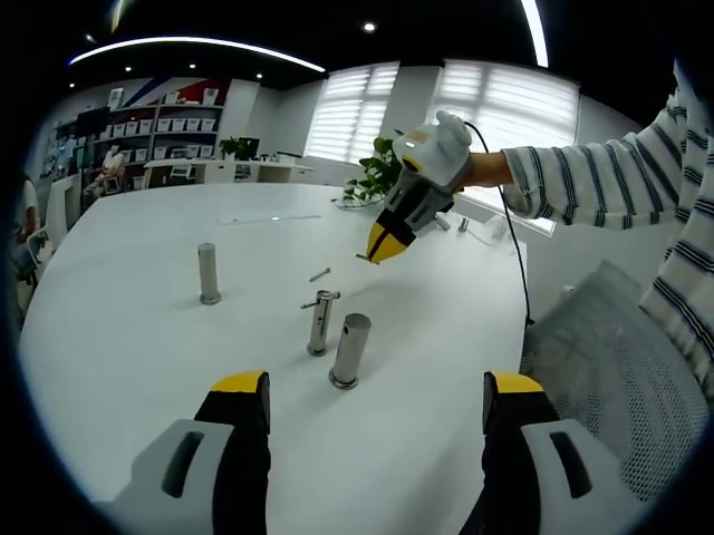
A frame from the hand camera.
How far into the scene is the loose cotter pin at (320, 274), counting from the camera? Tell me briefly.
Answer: 13.4 in, roughly.
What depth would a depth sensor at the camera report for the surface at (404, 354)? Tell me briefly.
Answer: 9.2 in.
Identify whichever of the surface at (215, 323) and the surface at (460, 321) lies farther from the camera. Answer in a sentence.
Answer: That would be the surface at (460, 321).
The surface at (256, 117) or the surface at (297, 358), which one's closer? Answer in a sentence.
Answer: It's the surface at (297, 358).
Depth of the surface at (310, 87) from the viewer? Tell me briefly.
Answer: About 138.3 in from the camera.
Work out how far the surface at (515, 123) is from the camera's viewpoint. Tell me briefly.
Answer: Approximately 68.8 in.
